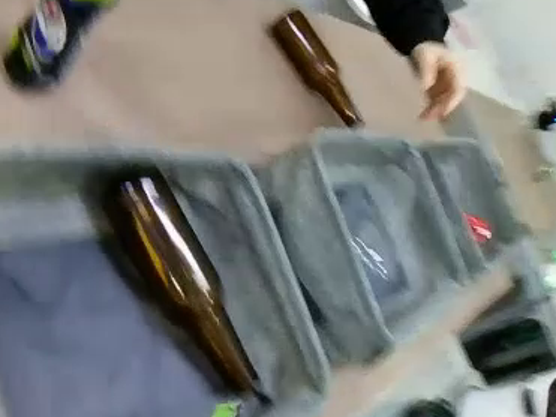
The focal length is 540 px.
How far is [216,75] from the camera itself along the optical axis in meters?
0.64

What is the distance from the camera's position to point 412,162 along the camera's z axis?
74.4cm

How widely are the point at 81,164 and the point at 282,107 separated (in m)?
0.39

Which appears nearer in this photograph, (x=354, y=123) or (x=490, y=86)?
(x=354, y=123)

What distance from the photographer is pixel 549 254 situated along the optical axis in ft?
6.83

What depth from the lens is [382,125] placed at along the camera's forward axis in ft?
3.04

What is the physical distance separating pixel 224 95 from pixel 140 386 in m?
0.36

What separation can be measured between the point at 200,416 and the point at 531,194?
199.7 cm

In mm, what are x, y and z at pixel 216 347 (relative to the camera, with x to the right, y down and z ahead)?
(-50, 110, 422)

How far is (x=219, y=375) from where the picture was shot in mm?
444

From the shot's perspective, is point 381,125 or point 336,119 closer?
point 336,119

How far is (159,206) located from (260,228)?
98 mm

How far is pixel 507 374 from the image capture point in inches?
89.39

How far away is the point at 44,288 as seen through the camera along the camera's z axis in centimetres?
36.5

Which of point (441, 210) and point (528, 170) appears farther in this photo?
point (528, 170)

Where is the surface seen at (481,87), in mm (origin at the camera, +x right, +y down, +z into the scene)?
(845, -519, 2134)

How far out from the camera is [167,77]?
56.8 centimetres
